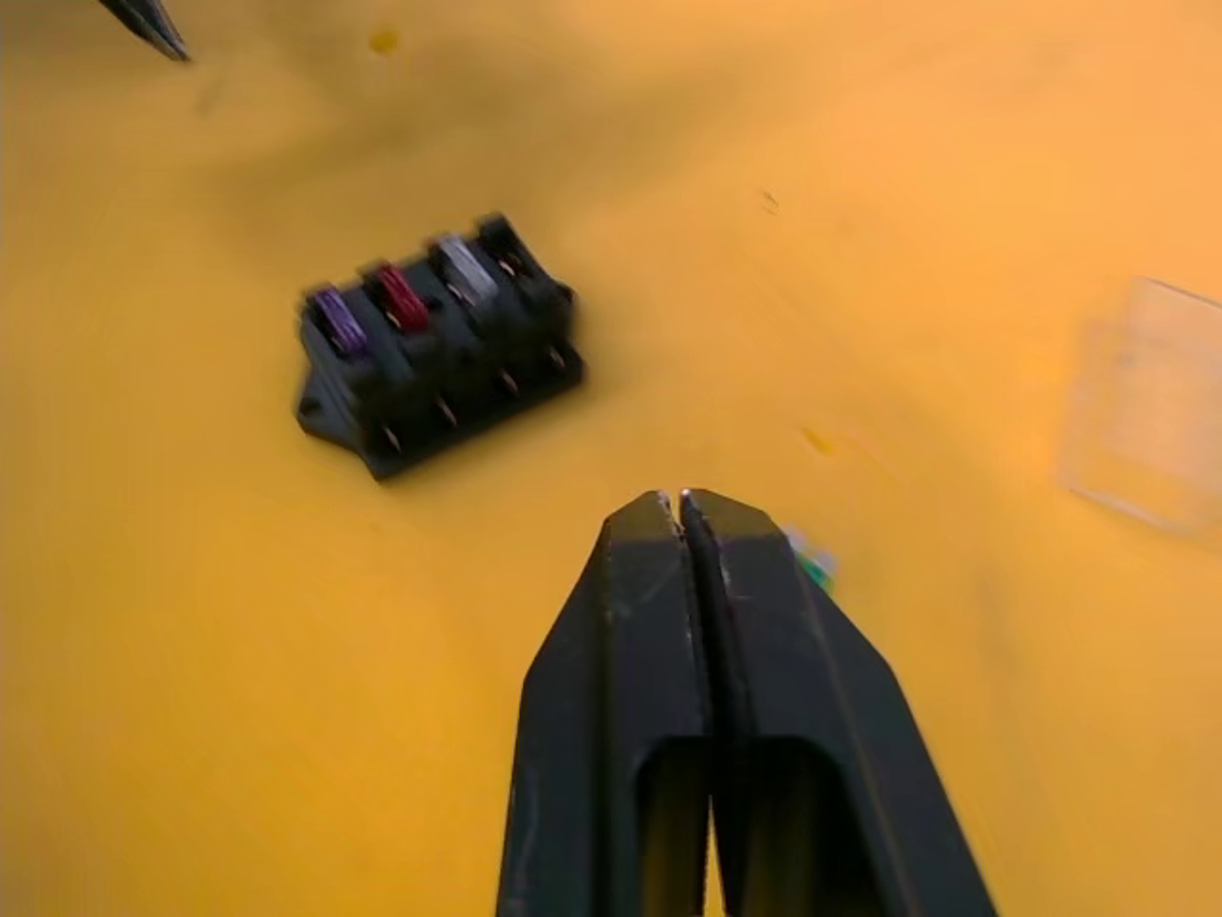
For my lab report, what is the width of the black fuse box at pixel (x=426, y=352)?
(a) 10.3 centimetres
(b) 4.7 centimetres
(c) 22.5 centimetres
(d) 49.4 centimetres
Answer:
(b) 4.7 centimetres
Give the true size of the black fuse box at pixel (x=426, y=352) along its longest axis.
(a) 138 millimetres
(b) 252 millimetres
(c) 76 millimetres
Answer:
(c) 76 millimetres
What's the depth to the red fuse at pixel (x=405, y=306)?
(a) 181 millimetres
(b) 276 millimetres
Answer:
(a) 181 millimetres
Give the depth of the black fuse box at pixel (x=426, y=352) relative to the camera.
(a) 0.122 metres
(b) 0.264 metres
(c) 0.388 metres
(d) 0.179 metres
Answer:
(d) 0.179 metres
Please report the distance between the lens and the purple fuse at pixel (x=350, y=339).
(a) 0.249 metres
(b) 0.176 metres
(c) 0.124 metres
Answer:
(b) 0.176 metres
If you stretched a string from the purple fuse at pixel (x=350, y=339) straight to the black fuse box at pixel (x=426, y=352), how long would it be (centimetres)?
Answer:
1.8 centimetres
